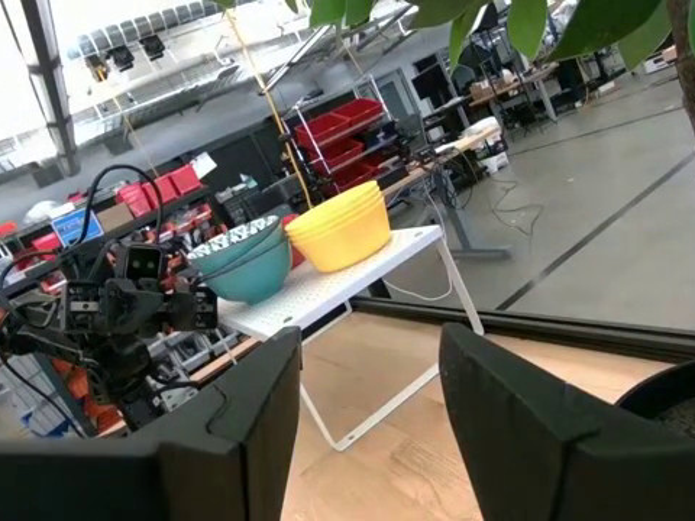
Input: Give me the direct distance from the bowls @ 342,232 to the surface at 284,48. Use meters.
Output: 4.47 meters.
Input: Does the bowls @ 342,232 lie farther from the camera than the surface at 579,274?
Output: No.
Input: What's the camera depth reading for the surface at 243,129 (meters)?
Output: 4.55 meters.
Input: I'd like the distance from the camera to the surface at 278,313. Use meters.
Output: 0.47 meters.
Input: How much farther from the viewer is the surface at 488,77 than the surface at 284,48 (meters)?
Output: 1.18 meters.
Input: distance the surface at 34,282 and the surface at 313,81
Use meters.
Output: 3.29 meters.
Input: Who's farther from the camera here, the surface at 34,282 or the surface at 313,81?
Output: The surface at 313,81.
